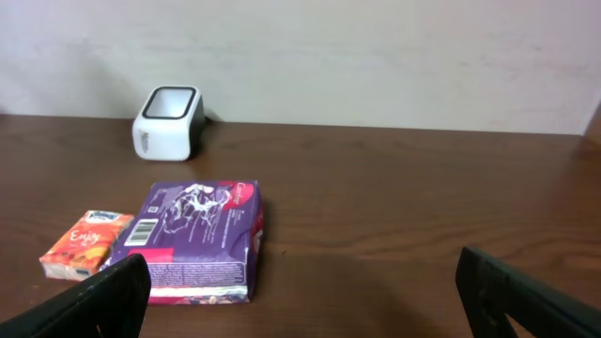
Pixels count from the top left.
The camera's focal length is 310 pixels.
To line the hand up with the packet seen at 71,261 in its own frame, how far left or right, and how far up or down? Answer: left 0.202m and down 0.116m
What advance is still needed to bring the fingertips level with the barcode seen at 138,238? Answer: about 0.138m
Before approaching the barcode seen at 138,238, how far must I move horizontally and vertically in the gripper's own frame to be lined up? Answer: left 0.137m and down 0.091m
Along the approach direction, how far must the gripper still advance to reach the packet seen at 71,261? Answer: about 0.136m
